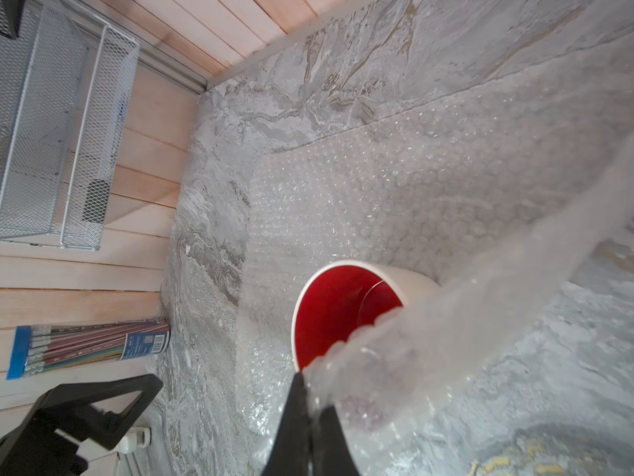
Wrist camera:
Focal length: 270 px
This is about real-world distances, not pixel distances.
<question>The spot at (499, 149) to the spot at (306, 222), how far?</question>
<answer>Somewhere around 18.4 centimetres.</answer>
<question>Check whether the spot at (548, 299) lies at a greater depth than the spot at (499, 149).</question>
<answer>no</answer>
<question>What distance is the spot at (512, 90) from the camera at?</question>
<answer>It's roughly 18.4 centimetres from the lens.</answer>
<question>Which of the spot at (306, 222) and the spot at (33, 99) is at the front, depth-wise?</question>
<answer>Closer: the spot at (306, 222)</answer>
<question>Depth reading at the spot at (493, 423)?</question>
<answer>16.9 centimetres or so.</answer>
